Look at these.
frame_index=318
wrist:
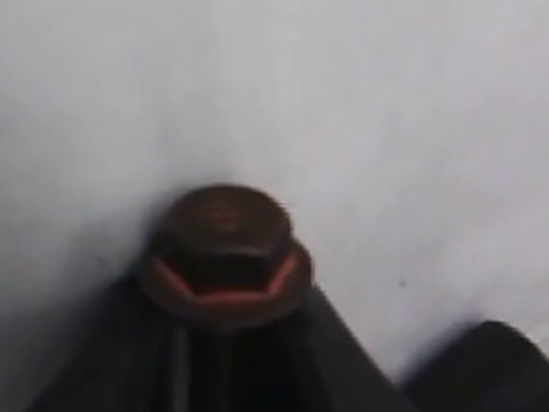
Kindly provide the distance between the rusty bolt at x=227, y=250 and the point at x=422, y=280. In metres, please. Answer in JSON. {"value_m": 0.052}
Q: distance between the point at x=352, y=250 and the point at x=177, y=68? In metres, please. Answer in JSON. {"value_m": 0.042}
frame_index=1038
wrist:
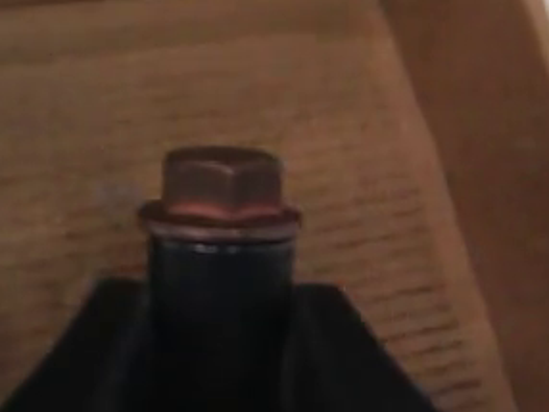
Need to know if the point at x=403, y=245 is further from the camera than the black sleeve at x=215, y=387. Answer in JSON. {"value": true}
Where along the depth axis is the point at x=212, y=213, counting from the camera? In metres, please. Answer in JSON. {"value_m": 0.111}
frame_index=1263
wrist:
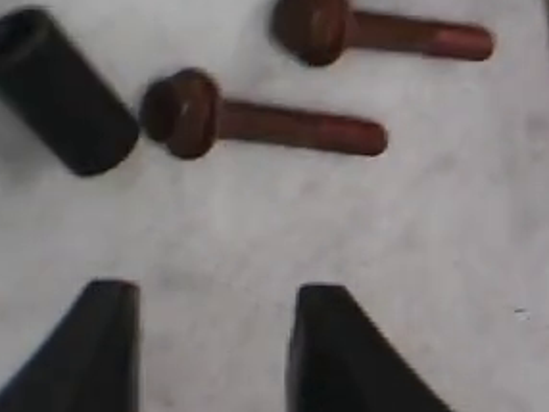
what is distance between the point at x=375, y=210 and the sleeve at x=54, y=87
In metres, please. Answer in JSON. {"value_m": 0.107}
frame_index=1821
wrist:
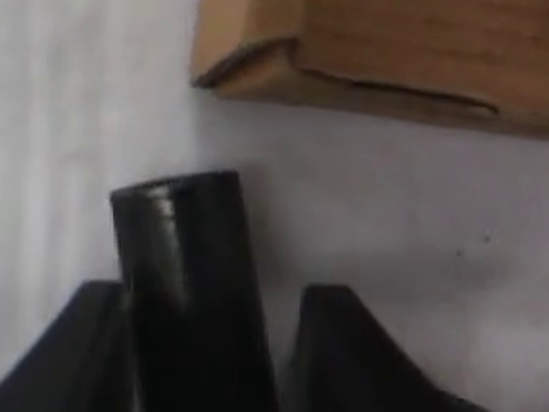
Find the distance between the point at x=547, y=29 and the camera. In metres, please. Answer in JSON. {"value_m": 0.147}
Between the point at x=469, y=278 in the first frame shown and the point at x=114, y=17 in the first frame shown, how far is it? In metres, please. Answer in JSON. {"value_m": 0.079}
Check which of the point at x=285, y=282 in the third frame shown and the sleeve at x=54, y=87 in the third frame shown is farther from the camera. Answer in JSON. {"value": "point at x=285, y=282 in the third frame shown"}
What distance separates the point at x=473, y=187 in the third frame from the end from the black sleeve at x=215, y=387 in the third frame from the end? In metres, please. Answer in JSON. {"value_m": 0.110}
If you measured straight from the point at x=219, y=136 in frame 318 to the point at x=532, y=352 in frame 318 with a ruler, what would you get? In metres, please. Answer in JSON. {"value_m": 0.069}
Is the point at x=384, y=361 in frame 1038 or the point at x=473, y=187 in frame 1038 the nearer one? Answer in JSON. {"value": "point at x=384, y=361 in frame 1038"}
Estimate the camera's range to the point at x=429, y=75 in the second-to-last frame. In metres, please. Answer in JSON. {"value_m": 0.242}
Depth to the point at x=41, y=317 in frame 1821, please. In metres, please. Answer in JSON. {"value_m": 0.129}
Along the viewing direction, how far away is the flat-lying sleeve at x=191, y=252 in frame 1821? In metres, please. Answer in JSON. {"value_m": 0.119}
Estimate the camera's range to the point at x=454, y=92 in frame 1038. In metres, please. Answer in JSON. {"value_m": 0.205}
